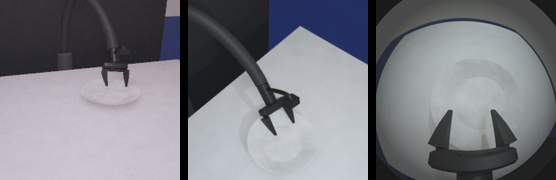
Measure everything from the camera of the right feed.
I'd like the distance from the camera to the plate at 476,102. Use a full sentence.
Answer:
Relative to the camera, the plate at 476,102 sits at a depth of 15.5 cm.
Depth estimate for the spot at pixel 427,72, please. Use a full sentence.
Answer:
The spot at pixel 427,72 appears at a camera distance of 17.7 cm.
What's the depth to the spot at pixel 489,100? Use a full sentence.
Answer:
The range from the camera to the spot at pixel 489,100 is 15.8 cm.
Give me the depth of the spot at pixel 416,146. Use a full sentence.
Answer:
The photo places the spot at pixel 416,146 at a depth of 10.4 cm.
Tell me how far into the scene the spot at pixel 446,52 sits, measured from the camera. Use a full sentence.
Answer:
The spot at pixel 446,52 lies at roughly 20.8 cm from the camera.
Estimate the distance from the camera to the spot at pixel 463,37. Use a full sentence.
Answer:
Measured from the camera, the spot at pixel 463,37 is 24.9 cm away.
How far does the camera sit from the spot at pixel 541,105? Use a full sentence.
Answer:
Relative to the camera, the spot at pixel 541,105 sits at a depth of 16.9 cm.
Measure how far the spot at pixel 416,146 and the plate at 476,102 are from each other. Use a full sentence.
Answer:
The distance of the spot at pixel 416,146 from the plate at 476,102 is about 21.1 cm.
